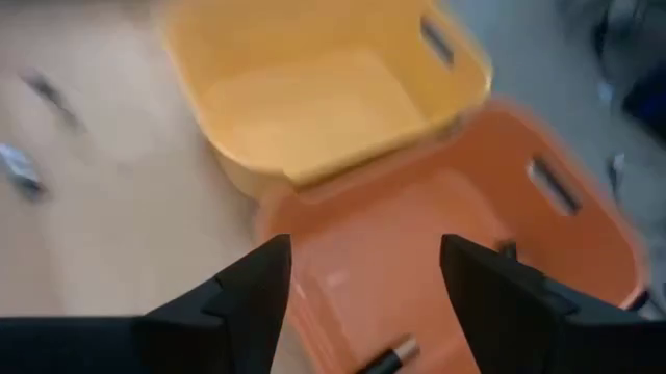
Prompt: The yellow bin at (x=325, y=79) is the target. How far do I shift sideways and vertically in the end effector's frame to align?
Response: 2.0 cm to the left, then 4.1 cm up

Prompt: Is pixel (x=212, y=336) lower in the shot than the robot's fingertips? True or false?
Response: true

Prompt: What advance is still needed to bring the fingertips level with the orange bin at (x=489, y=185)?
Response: about 15.5 cm

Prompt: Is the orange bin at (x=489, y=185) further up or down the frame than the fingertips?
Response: up

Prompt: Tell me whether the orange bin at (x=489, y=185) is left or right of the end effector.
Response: right

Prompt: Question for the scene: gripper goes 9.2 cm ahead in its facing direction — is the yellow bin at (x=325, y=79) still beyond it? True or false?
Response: true

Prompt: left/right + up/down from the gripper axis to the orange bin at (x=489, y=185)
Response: 11.2 cm to the right, then 3.6 cm down

